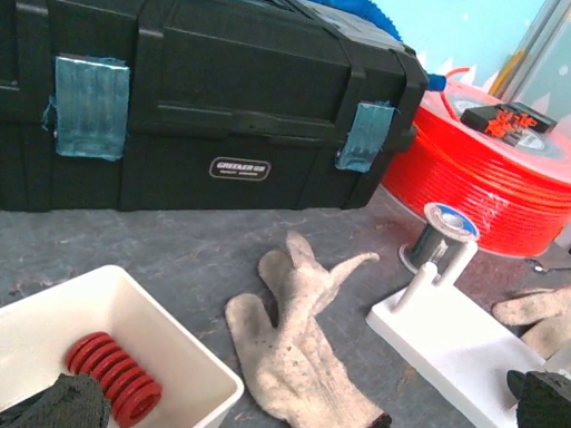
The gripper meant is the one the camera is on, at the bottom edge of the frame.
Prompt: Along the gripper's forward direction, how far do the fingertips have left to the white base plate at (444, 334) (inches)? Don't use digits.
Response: ten inches

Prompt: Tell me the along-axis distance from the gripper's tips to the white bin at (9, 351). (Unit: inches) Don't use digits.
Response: four inches

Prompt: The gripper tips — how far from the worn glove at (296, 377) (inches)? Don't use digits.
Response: eight inches

